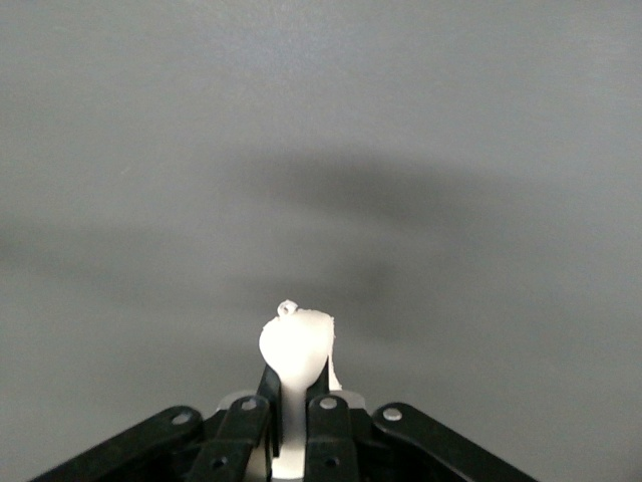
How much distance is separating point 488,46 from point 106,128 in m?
0.242

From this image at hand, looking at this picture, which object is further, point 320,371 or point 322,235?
point 322,235

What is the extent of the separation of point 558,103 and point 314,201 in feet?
0.554

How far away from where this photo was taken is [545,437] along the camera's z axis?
366mm

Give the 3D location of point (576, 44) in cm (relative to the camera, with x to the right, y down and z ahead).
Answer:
(15.2, -12.1, 23.3)

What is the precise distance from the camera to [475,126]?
0.823 feet

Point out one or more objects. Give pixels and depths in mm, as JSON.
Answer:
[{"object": "bun", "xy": [295, 346], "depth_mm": 142}]

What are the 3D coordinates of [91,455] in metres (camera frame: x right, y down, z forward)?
(-0.058, 0.052, 0.096)

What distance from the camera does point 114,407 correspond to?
1.112 feet

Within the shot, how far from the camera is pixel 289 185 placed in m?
0.264

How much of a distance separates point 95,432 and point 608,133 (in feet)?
1.557

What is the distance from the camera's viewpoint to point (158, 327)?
30.7 centimetres

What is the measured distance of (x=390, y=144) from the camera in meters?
0.254

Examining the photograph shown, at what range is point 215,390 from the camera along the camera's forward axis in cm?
33.4

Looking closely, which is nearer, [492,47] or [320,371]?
[320,371]

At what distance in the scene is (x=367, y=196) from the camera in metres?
0.268

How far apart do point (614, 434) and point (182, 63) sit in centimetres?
48.1
